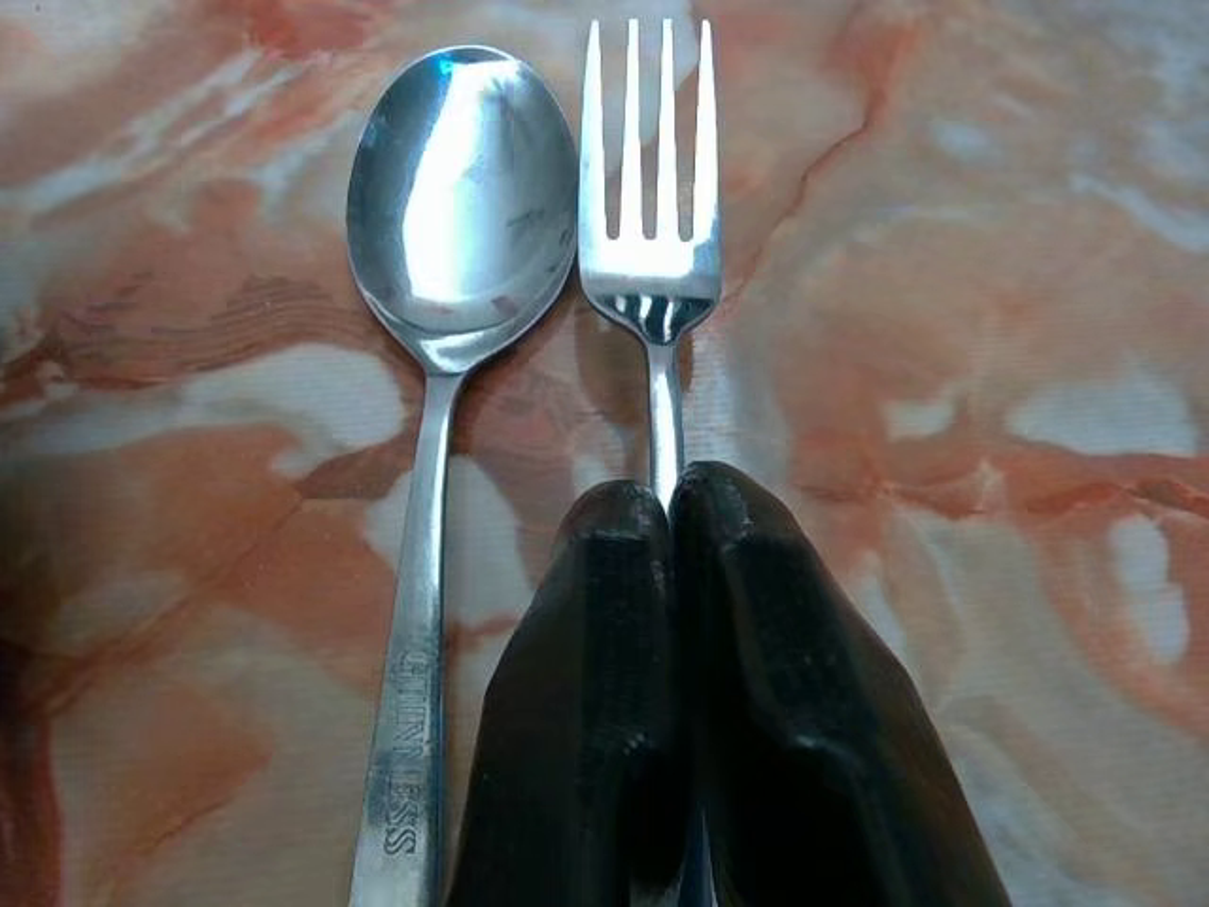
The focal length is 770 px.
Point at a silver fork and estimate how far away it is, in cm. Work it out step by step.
Location: (656, 284)
Edge pixels: (578, 262), (720, 262)
Size in the image = 720 - 578 = 142 px
Actual size ≈ 2.5 cm
Depth = focal length · actual size / size in the image = 770 · 2.5 / 142 = 13.6 cm
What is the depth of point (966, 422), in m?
0.134
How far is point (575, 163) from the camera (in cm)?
14.8
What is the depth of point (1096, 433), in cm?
13.5
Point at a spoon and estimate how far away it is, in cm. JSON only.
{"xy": [463, 169], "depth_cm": 14.0}
